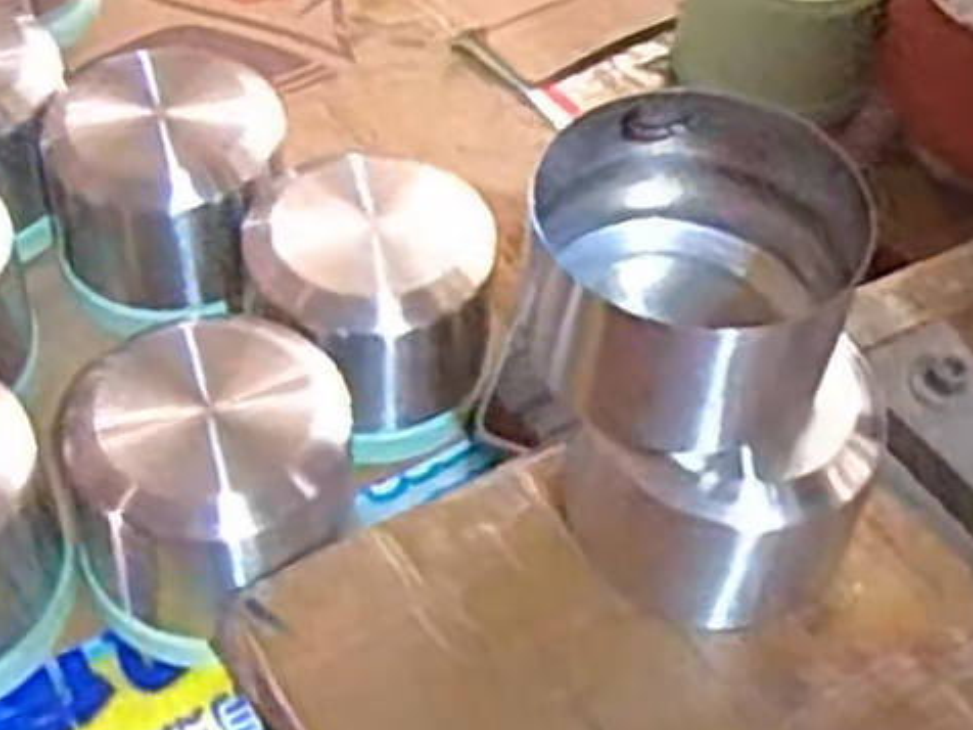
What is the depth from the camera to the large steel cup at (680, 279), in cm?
51.6
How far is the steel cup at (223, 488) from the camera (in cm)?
56.8
